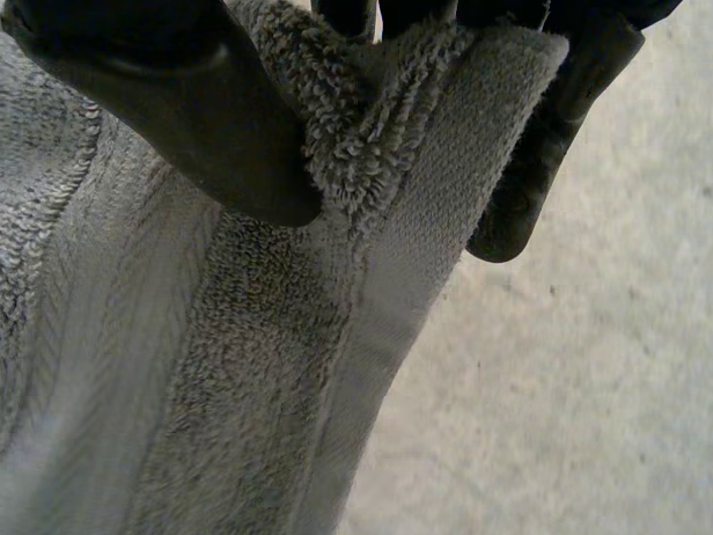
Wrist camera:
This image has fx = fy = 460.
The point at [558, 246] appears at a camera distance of 27 inches.
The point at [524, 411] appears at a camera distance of 25 inches.
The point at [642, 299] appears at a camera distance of 25 inches.
